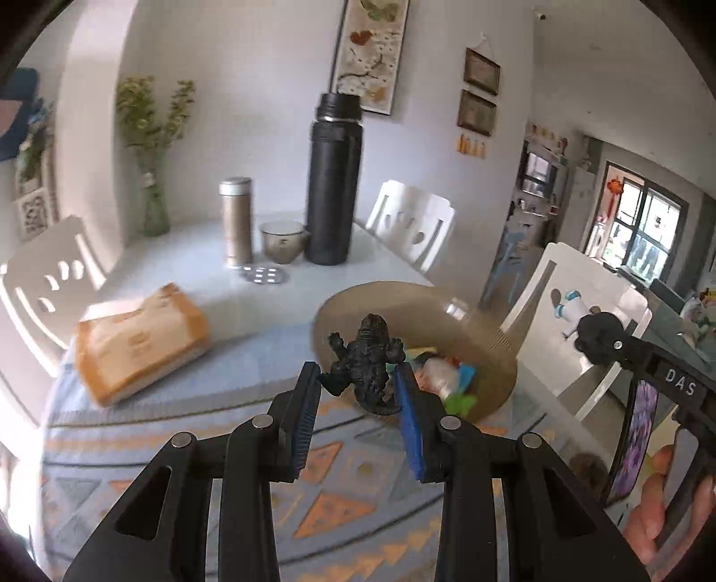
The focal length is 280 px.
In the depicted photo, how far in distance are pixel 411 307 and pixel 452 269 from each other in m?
1.190

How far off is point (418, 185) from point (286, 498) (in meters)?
1.198

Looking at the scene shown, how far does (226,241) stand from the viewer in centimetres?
53.7

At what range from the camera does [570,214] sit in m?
3.604

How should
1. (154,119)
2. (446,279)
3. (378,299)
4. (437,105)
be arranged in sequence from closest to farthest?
(378,299) → (154,119) → (437,105) → (446,279)

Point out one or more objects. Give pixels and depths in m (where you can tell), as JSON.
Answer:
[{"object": "silver canister", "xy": [236, 222], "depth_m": 0.512}, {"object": "small glass cup", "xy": [283, 242]}, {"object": "tall black flask", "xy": [334, 184], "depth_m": 0.513}, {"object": "orange tissue pack", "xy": [139, 340], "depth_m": 0.251}, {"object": "small dark monster figurine", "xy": [365, 361], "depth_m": 0.121}, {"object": "golden-brown bowl", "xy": [488, 345], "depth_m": 0.357}]

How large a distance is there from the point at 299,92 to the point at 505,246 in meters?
1.600

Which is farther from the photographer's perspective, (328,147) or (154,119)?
(154,119)

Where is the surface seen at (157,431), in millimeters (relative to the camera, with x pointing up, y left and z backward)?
(-150, 223, -226)

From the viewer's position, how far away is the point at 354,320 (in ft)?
1.295

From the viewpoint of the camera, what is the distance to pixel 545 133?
2827 mm

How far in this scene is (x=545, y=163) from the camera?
3156 millimetres

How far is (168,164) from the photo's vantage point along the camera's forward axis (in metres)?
0.651

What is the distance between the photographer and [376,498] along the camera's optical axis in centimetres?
21.5

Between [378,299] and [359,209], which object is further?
[359,209]

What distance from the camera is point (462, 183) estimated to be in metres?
1.208

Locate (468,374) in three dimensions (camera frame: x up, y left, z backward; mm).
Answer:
(-100, -152, -336)

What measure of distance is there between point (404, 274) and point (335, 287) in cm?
18.4
